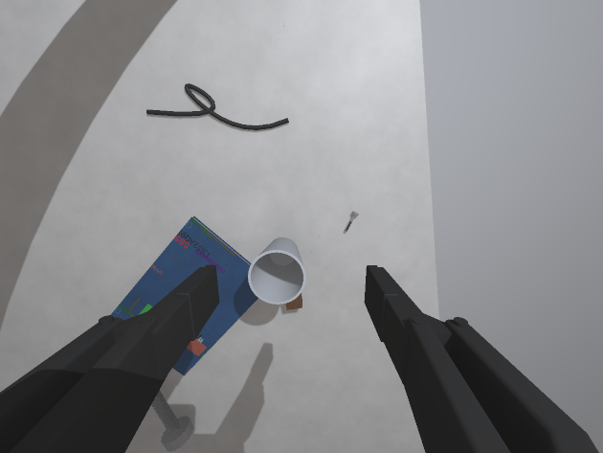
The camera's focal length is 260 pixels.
**Would you say the book at x=180, y=265 sits under 72 cm away from the camera? (Y/N)**
Y.

**Can you tell me which is farther away, pixel x=390, y=360 or the cup at x=278, y=272?**
Pixel x=390, y=360.

**So how far away from us is the cube at x=295, y=303 in this picture? Answer in centimetres. Round it.**
Roughly 38 cm.

